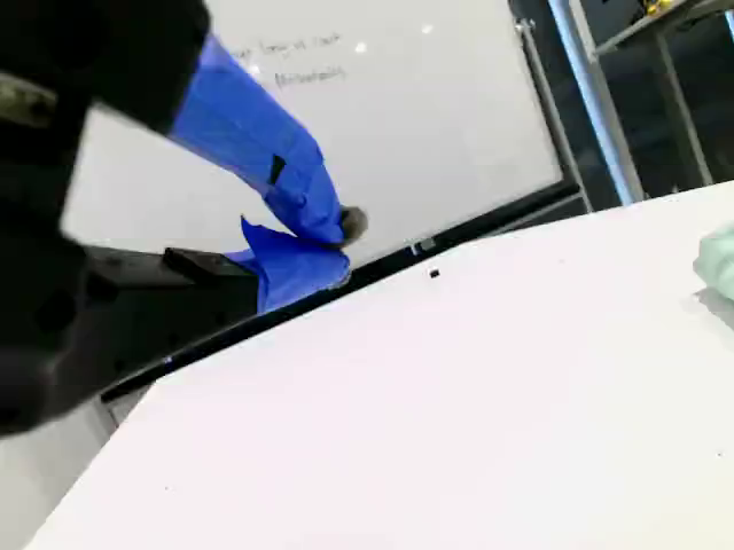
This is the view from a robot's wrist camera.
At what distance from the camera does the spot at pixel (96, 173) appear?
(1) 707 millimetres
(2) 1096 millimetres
(1) 707 millimetres
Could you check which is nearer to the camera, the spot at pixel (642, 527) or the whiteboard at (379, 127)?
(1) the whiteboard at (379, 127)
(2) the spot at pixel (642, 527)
(2) the spot at pixel (642, 527)
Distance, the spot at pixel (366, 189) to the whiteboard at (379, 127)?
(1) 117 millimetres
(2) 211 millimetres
(1) 117 millimetres
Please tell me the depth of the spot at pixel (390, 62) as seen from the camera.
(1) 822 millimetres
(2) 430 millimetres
(1) 822 millimetres
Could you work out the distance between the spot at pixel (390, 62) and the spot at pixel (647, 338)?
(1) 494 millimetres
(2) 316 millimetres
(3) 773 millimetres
(3) 773 millimetres
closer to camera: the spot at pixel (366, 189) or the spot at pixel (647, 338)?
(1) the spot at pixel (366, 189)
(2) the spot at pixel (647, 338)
(2) the spot at pixel (647, 338)
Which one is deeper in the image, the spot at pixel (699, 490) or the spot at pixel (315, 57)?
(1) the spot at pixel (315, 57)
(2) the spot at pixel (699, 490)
(1) the spot at pixel (315, 57)
